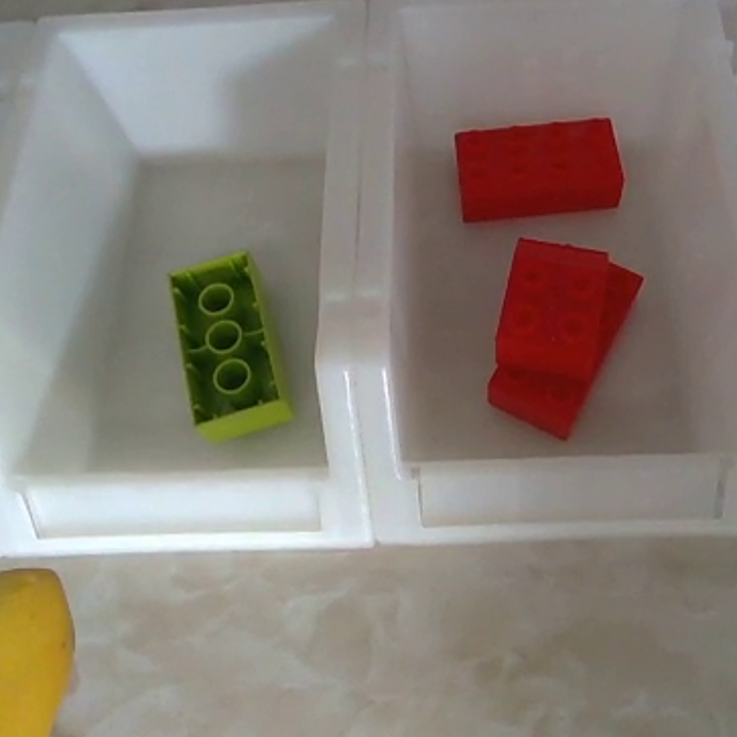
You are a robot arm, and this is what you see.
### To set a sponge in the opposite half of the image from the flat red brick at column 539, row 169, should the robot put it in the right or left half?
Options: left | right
left

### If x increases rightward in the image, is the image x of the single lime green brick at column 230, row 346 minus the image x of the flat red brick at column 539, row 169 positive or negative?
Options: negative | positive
negative

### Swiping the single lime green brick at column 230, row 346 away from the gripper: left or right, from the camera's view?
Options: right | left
left

